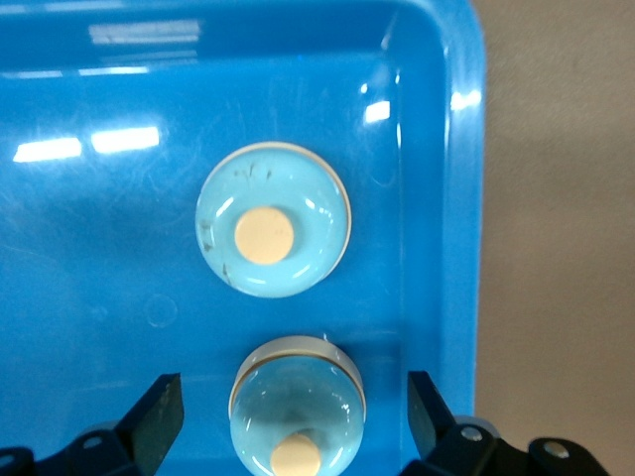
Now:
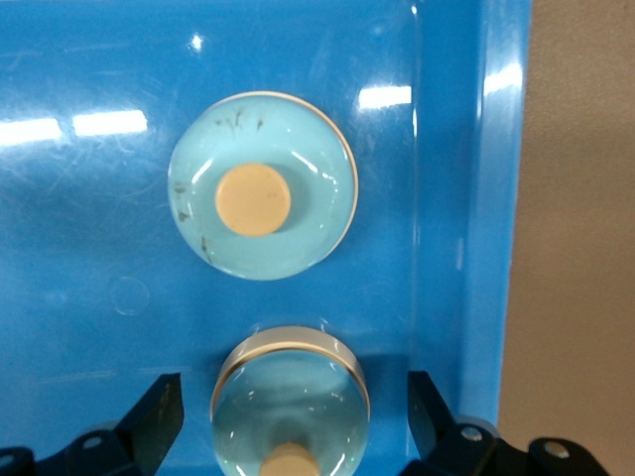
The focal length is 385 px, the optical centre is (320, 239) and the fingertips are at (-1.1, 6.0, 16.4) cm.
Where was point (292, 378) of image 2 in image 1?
[298, 380]
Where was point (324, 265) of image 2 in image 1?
[326, 281]
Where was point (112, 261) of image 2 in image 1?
[146, 281]
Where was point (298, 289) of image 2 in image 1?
[303, 302]
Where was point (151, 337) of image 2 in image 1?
[178, 347]
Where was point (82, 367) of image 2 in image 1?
[120, 373]
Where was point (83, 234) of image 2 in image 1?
[122, 258]
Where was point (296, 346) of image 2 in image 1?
[301, 353]
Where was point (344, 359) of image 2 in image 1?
[343, 364]
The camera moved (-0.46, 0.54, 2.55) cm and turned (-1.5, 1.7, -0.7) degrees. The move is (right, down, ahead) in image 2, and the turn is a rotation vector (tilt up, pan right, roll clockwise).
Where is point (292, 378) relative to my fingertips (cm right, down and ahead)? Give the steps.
Match in image 1: (298, 380)
Lens distortion: small
Without the rotation = (298, 380) rotated by (1.5, -1.7, 0.7) degrees = (285, 369)
Shift in y = 369 - 378 = -9 px, too small to triangulate
Depth by eye: about 12.8 cm
Right of the camera = (x - centre x) * depth / focal length = (292 - 320) * 12.8 / 385 = -0.9 cm
Down from the camera = (y - centre y) * depth / focal length = (378 - 239) * 12.8 / 385 = 4.6 cm
Offset = (right, down, depth) - fingertips = (-0.9, 4.6, 12.8) - (-1.1, 6.0, 16.4) = (0.2, -1.4, -3.6) cm
Between the fingers? maybe
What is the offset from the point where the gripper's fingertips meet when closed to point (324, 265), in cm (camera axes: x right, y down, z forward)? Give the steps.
Match in image 1: (326, 281)
Lens distortion: small, but the parallax is too slight for a reliable depth
Depth by eye: about 15.0 cm
Right of the camera = (x - centre x) * depth / focal length = (324 - 320) * 15.0 / 385 = 0.2 cm
Down from the camera = (y - centre y) * depth / focal length = (265 - 239) * 15.0 / 385 = 1.0 cm
Offset = (right, down, depth) - fingertips = (0.2, 1.0, 15.0) - (-1.1, 6.0, 16.4) = (1.3, -5.0, -1.4) cm
Between the fingers? no
